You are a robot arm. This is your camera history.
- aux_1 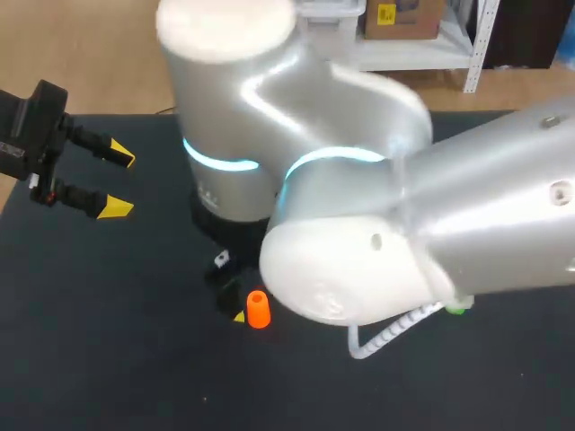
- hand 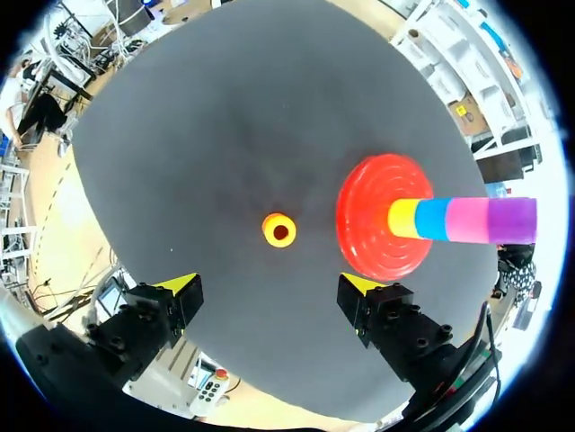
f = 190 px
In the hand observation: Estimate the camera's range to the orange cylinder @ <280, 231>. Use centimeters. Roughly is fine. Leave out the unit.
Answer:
17
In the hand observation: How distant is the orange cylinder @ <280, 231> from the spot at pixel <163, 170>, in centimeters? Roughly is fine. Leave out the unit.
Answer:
17
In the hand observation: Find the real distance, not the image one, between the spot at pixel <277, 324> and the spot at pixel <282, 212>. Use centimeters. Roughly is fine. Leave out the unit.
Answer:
15
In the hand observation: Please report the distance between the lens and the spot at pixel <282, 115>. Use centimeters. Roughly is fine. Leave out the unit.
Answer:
22
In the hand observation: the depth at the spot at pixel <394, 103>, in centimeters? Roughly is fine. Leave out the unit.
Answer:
23
